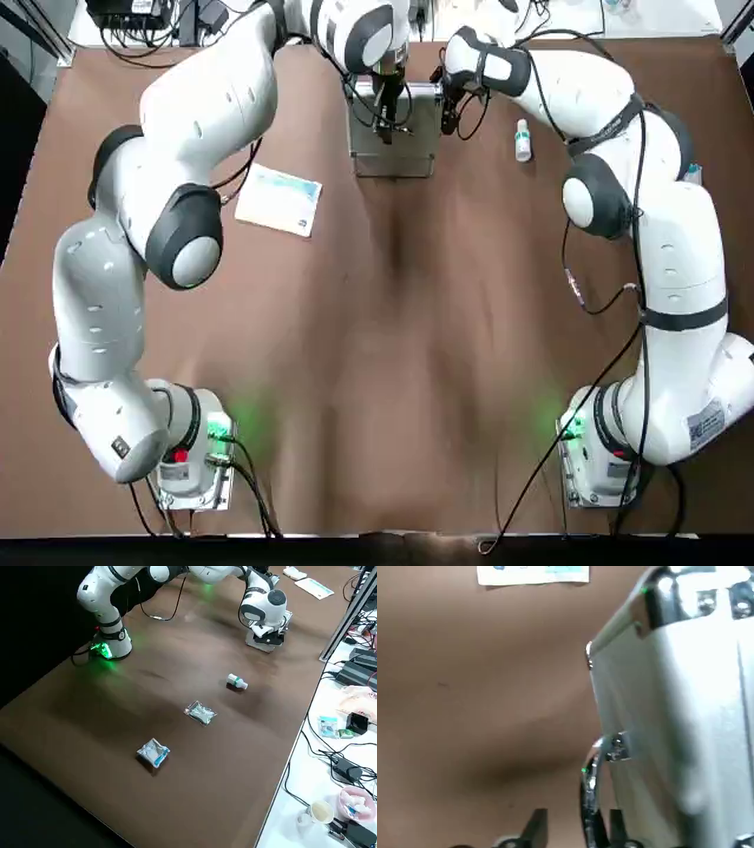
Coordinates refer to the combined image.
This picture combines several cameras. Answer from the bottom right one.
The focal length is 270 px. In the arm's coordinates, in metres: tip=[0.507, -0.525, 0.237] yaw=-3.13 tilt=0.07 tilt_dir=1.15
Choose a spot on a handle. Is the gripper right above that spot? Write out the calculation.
Handle: at (591, 798)
Where the gripper would land: (579, 823)
Gap right in the image ~ 0.007 m
Gap up in the image ~ 0.018 m
Image right, in the arm's axes = (cos(yaw), sin(yaw)) = (cos(-3.13), sin(-3.13)) = (-1.000, -0.012)
Image up, in the arm's axes = (-sin(yaw), cos(yaw)) = (0.012, -1.000)
Move = gap right * image right + gap up * image up = 0.007 * (-1.000, -0.012) + 0.018 * (0.012, -1.000) = (-0.007, -0.018) m
Target = tip + move = (0.507, -0.525) + (-0.007, -0.018) = (0.500, -0.543) m
Distance to move = sqrt((-0.007)**2 + (-0.018)**2) = 0.019 m
Lined up (within 0.02 m)? 0.019 < 0.02, so yes
